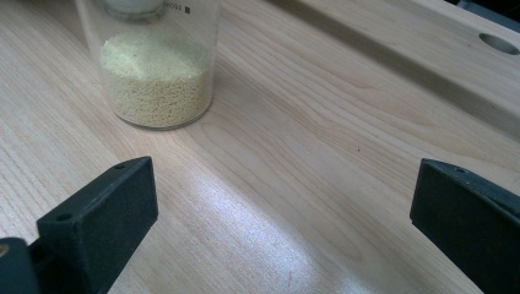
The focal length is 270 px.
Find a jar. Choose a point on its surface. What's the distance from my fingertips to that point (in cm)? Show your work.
Where the fingertips would meet: pixel (280, 162), depth ≈ 11.2 cm
Jar: pixel (150, 36), depth ≈ 10.3 cm
Ahead = object depth - fingertip depth = 10.3 - 11.2 = -0.9 cm
Right of the fingertips ≈ -5.1 cm
Down from the fingertips ≈ -5.0 cm
Straight-line distance = √(ahead² + right² + down²) = √((-0.9)² + (-5.1)² + (-5.0)²) = 7.2 cm
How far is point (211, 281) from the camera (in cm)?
10.0
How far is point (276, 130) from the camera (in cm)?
15.7
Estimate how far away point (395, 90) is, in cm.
21.1
